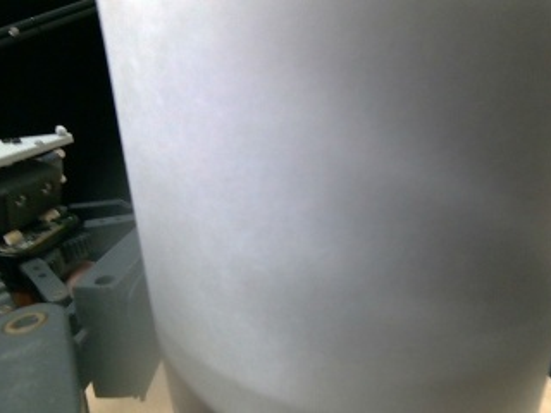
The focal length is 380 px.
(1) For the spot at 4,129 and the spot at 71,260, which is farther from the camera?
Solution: The spot at 4,129
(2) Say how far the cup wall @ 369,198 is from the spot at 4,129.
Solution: 130.1 cm
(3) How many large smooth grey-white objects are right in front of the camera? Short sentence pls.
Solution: There is one.
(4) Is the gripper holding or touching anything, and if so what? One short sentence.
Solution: I can't tell, because the big pale object blocks most of the view and no clear grip on it is visible.
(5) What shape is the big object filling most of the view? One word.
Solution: Cylindrical
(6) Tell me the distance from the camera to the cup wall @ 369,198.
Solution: 4.3 cm
